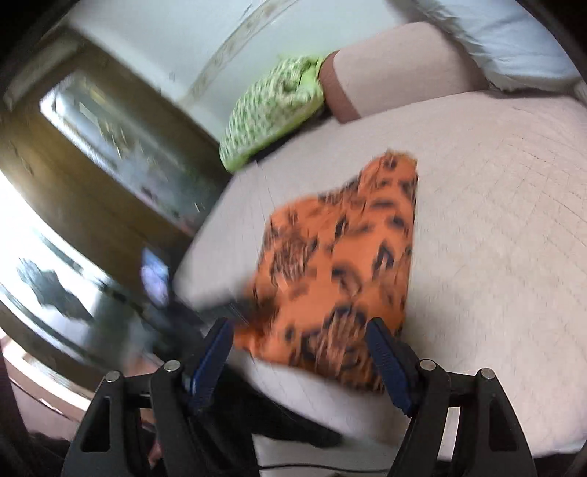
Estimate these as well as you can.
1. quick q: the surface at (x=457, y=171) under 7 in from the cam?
no
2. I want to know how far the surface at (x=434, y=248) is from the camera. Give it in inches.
Roughly 8.0 in.
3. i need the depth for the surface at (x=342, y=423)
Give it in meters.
It's 0.155 m away.
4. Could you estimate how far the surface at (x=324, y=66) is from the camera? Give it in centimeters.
The surface at (x=324, y=66) sits about 50.7 cm away.
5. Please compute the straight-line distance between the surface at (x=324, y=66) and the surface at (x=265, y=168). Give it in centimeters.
About 41.5 cm apart.
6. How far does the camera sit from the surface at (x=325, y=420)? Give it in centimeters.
Looks like 16.6 cm.
